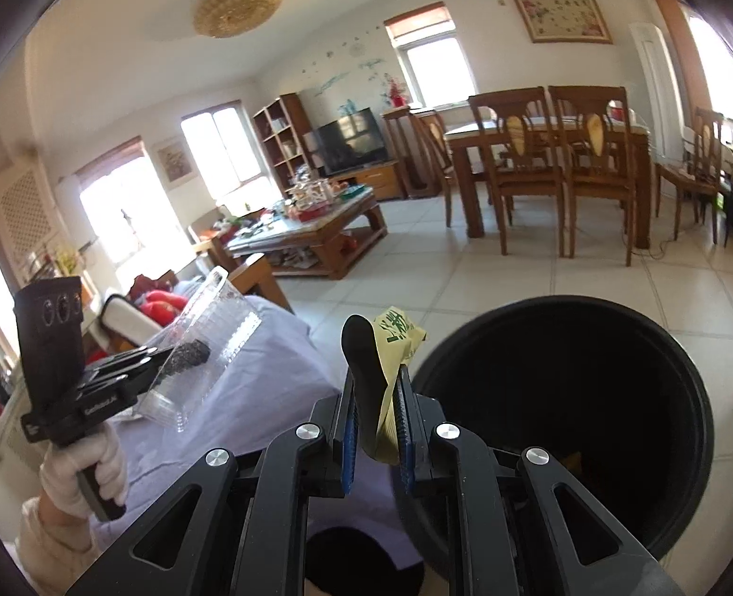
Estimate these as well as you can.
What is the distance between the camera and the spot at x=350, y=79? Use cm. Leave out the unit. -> 324
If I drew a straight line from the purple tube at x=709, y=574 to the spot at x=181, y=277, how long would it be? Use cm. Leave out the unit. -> Not in view
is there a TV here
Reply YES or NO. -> YES
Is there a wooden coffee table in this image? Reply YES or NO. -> YES
